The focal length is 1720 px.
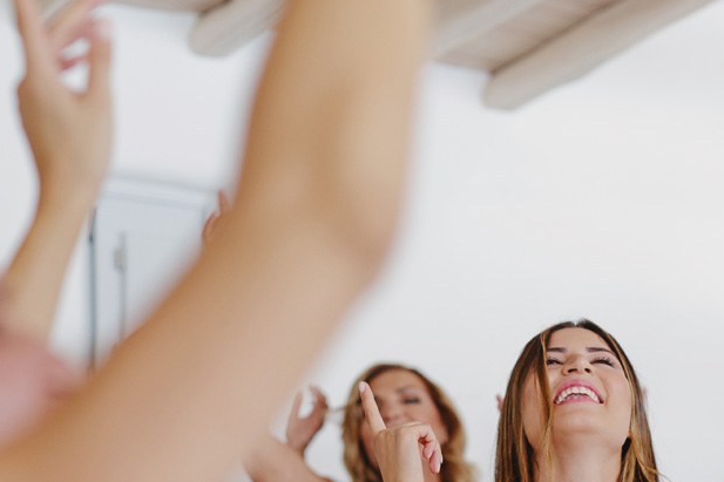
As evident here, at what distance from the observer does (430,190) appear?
4.91 m

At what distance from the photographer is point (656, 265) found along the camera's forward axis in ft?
17.1

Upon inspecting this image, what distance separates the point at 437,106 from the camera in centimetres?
498

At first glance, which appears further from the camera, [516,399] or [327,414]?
[327,414]

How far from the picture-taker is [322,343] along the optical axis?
2.01 ft

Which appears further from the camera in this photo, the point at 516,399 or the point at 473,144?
the point at 473,144

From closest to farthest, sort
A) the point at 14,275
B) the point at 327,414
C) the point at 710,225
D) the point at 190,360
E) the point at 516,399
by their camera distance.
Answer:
the point at 190,360, the point at 14,275, the point at 516,399, the point at 327,414, the point at 710,225

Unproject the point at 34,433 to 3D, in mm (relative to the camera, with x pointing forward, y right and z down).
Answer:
(609, -116, 68)

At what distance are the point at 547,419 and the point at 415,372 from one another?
1.38m

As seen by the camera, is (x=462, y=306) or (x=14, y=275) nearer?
(x=14, y=275)

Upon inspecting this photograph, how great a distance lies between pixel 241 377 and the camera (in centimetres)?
60

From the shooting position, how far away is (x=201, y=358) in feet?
1.97

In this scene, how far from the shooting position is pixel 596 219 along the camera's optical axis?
202 inches

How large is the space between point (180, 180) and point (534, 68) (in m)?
1.10

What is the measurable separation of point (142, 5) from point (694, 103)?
5.87 feet

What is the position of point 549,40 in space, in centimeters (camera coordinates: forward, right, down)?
(494, 54, -57)

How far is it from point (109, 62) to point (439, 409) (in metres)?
2.87

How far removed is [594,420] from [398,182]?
1.86m

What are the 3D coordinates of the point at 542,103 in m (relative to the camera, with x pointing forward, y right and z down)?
(5.13, 0.54, -0.41)

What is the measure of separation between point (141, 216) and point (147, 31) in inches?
19.7

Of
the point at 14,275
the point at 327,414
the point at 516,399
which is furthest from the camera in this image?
the point at 327,414

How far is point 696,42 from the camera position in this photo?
5.39 meters

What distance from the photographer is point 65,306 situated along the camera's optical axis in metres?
4.37
